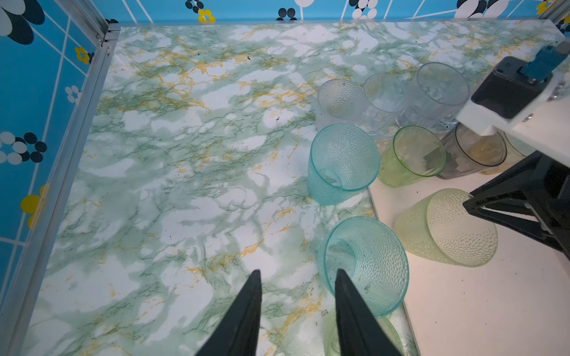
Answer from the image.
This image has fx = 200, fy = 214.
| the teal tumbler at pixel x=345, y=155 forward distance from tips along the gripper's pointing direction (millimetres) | 201 |
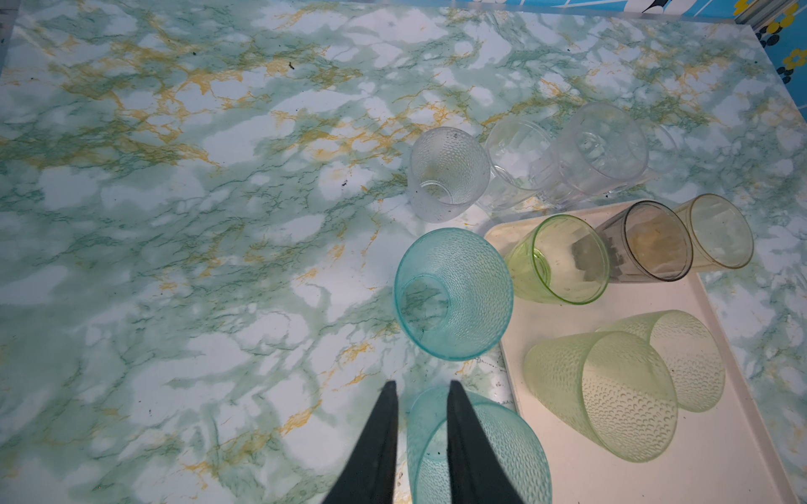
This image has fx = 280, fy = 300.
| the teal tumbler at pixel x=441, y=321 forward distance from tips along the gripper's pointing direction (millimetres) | 158 |
